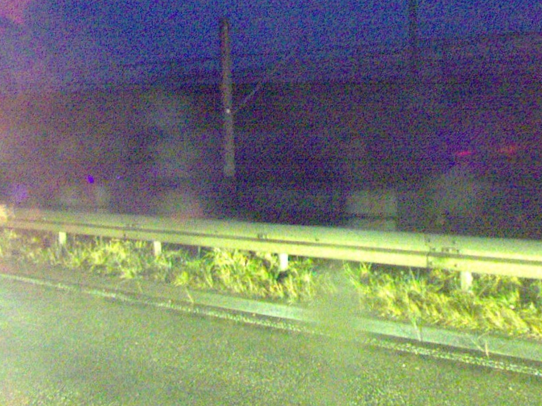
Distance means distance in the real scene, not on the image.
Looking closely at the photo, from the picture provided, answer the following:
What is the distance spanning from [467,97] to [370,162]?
523cm

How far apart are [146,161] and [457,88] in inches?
902

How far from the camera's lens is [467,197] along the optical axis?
25847mm

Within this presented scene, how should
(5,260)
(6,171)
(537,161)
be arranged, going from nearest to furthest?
(5,260)
(537,161)
(6,171)

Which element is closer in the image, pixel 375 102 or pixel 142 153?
pixel 375 102

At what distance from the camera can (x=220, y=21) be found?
14479 millimetres

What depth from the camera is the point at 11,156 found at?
46.5 meters

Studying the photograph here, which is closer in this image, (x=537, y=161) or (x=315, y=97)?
(x=315, y=97)

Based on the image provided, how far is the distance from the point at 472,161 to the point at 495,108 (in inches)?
351

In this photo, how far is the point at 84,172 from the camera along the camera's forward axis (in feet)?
103

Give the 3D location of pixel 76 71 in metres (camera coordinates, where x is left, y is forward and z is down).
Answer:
(7.62, 26.70, -4.98)

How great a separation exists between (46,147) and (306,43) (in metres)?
26.9

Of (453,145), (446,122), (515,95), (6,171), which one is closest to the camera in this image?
(515,95)

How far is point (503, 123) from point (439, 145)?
7.60 m

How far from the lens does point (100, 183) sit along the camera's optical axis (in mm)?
31981

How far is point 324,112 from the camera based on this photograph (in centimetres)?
2054

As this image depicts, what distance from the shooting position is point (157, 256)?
863cm

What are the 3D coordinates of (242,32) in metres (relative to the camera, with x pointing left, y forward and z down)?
(0.62, 15.15, -3.63)

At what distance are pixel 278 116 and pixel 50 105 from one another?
1082 centimetres

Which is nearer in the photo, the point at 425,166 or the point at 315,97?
the point at 315,97

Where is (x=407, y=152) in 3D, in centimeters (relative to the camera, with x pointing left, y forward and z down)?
(-516, 2719, -189)

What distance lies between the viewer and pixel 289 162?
102ft

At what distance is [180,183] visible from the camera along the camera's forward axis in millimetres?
36048
